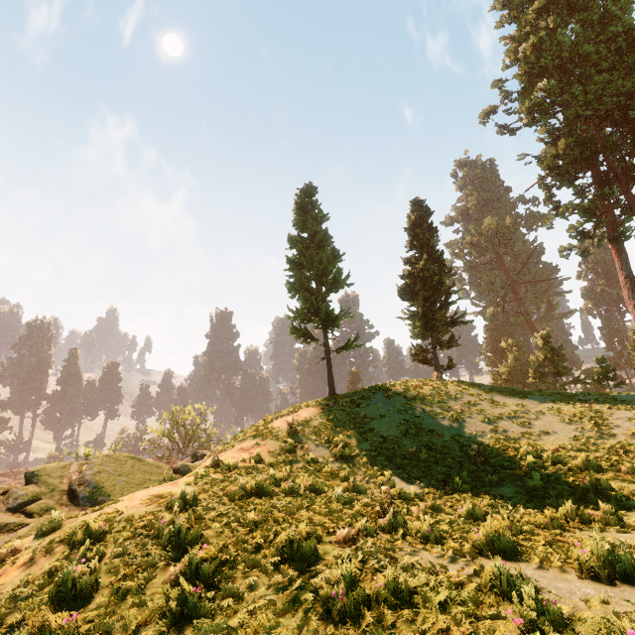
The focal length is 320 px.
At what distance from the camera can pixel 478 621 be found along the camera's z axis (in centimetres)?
374

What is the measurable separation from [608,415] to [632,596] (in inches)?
504

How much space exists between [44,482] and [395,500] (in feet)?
35.9

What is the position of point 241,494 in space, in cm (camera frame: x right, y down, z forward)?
(-185, 431, 773)

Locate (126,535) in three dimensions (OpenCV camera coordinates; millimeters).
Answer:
(-3654, 4167, 6074)

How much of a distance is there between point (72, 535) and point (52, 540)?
14.2 inches

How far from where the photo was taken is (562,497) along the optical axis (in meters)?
8.34

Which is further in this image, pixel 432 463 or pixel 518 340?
pixel 518 340

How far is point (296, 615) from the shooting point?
407 centimetres

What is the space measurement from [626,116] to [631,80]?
8.71 feet

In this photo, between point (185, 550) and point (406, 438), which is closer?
point (185, 550)

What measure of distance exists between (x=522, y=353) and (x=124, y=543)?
54.4m

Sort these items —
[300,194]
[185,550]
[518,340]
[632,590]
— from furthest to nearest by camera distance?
[518,340] > [300,194] > [185,550] > [632,590]

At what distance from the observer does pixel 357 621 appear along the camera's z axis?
3834mm

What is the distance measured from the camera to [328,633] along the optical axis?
12.0 feet

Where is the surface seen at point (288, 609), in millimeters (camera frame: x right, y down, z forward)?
(-381, 3803, 4133)

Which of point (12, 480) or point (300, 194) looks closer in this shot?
point (300, 194)

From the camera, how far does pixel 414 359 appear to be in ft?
105

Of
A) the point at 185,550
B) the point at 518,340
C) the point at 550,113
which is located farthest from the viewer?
the point at 518,340

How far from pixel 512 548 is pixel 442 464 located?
708cm

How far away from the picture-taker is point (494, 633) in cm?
353

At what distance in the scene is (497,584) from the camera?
4.19m

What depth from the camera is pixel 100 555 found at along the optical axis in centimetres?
554
